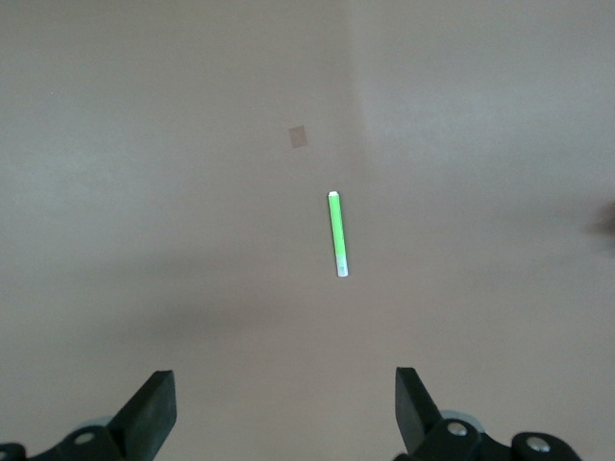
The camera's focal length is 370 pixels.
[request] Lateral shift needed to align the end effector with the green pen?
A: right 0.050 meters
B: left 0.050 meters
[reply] A
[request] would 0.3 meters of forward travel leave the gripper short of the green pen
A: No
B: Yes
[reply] B
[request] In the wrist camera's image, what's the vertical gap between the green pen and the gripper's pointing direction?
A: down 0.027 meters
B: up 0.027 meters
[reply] B
